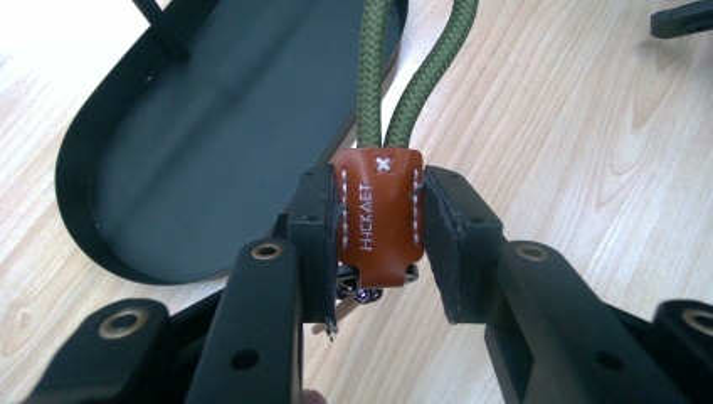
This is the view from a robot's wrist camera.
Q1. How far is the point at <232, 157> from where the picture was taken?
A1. Roughly 26.8 cm from the viewpoint.

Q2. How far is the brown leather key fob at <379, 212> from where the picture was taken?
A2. Roughly 9.1 cm from the viewpoint.

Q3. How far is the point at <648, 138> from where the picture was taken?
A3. Roughly 27.2 cm from the viewpoint.

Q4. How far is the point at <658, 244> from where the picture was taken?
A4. Roughly 25.7 cm from the viewpoint.

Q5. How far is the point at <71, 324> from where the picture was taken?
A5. Roughly 24.3 cm from the viewpoint.

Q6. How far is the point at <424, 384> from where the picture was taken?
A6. Roughly 23.8 cm from the viewpoint.

